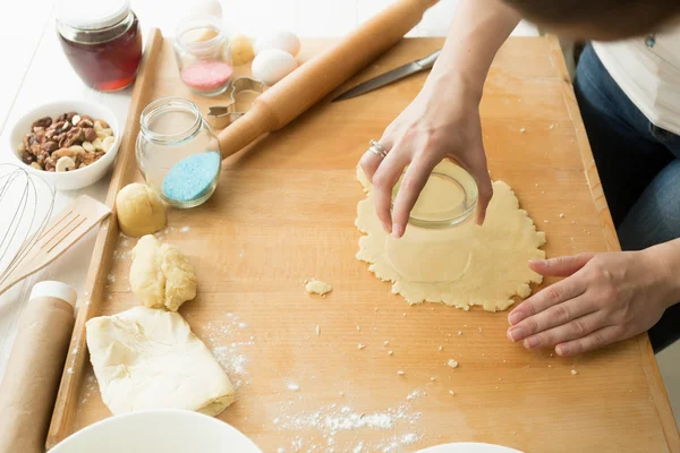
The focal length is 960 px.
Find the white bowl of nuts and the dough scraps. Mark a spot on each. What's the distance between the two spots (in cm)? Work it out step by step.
White bowl of nuts: pixel (67, 143), depth ≈ 118.0 cm
Dough scraps: pixel (484, 263), depth ≈ 112.6 cm
Offset in the image plane ≈ 52.7 cm
Depth offset = 118.0 - 112.6 = 5.4 cm
Straight-line distance = √(offset in the image plane² + depth offset²) = √(52.7² + 5.4²) = 53.0 cm
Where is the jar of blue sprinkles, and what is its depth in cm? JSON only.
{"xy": [178, 152], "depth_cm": 114.0}
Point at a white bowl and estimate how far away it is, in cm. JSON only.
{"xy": [74, 174], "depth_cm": 117.1}
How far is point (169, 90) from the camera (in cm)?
129.2
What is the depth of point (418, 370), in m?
1.040
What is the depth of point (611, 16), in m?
0.683
